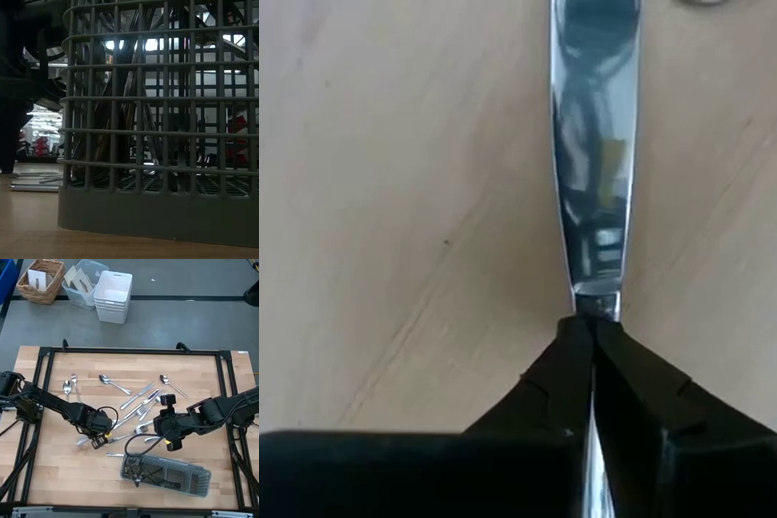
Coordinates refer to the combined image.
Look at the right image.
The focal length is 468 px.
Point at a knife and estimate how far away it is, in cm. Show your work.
Pixel: (589, 159)
Endpoints: (554, 160), (633, 160)
Size in the image = 633 - 554 = 79 px
True size ~ 1.7 cm
Depth = focal length * true size / size in the image = 468 * 1.7 / 79 = 10.1 cm
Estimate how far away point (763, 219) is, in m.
0.105
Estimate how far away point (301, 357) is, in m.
0.110
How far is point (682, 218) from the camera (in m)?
0.104
